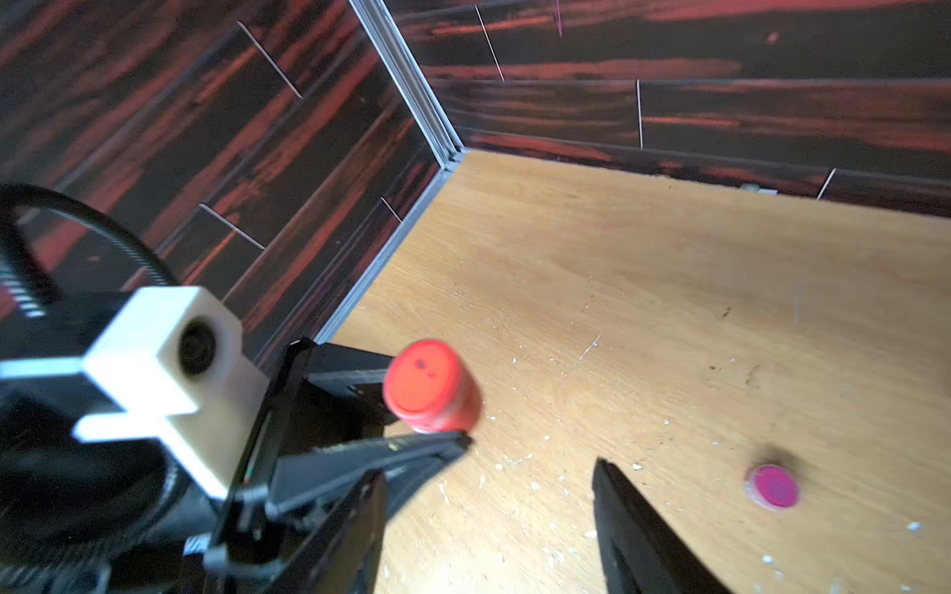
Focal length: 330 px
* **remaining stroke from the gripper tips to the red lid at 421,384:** 4 cm.
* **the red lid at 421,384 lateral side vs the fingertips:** Left.
